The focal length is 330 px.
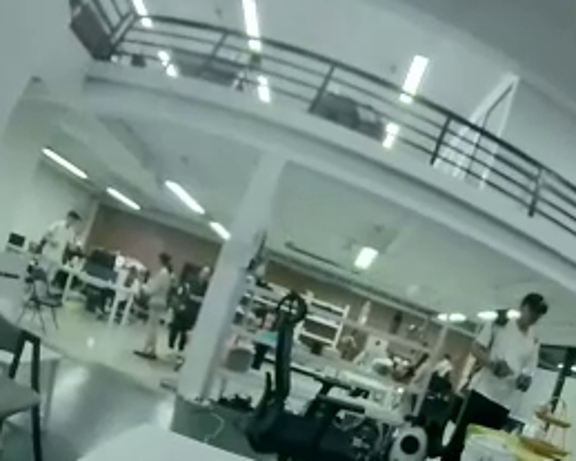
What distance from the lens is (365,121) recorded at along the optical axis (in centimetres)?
369.2

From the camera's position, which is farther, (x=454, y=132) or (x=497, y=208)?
(x=454, y=132)

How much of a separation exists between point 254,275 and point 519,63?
398.3 centimetres

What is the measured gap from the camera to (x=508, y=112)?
3.676 meters

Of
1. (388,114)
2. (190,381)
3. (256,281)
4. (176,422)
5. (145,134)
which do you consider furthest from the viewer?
(145,134)

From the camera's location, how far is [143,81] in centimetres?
350.9

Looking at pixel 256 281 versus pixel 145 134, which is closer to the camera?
pixel 256 281

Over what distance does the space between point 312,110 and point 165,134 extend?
1.669 meters

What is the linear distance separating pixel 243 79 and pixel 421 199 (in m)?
2.242

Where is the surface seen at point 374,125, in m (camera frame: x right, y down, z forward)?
(0.873, -1.153, 3.681)

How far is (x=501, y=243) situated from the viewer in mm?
2964

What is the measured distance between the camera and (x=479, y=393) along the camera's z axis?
5.955 ft

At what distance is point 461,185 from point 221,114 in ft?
7.692

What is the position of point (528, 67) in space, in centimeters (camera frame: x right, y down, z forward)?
(273.3, -226.0, 359.3)

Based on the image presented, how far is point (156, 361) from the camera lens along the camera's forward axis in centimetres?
417.4

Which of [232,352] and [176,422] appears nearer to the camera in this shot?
[176,422]

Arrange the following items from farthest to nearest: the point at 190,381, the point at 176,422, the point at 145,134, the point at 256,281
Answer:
1. the point at 145,134
2. the point at 256,281
3. the point at 190,381
4. the point at 176,422

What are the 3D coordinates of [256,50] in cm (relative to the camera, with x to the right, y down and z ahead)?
(-42.4, -208.1, 407.3)

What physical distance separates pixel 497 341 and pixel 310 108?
2.822 metres

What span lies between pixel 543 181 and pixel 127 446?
441.3 cm

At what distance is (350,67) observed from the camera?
11.984 ft

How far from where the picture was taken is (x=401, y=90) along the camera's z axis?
3598mm

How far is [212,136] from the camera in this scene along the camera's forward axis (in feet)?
11.973
